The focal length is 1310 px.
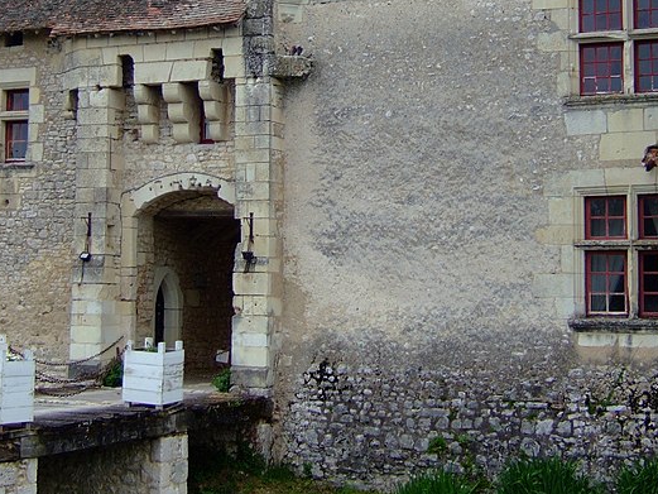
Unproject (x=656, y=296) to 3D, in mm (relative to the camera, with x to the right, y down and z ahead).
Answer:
(3246, 488, 12988)

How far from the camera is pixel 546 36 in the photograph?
1340 centimetres

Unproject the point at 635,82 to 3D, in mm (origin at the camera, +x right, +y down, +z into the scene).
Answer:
(3104, -1659, 13129)

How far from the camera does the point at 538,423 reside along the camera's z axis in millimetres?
13118

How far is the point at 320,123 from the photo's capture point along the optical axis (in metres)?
14.4

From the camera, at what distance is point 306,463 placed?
559 inches

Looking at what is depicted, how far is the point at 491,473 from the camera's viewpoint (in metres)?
13.2

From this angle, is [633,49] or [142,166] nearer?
[633,49]

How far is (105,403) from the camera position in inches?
538

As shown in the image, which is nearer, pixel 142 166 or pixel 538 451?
pixel 538 451

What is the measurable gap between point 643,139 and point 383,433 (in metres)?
4.05

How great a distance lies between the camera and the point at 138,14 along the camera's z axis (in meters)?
15.4

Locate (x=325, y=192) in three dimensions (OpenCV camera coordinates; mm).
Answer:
(-41, -597, 14358)

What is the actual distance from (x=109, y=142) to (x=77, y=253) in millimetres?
1362

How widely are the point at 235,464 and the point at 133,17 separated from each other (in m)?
5.32

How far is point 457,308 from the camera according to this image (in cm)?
1364

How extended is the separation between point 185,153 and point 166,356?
312cm

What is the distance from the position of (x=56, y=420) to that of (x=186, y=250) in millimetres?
5120

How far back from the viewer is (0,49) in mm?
16520

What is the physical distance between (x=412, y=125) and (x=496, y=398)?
3.00 meters
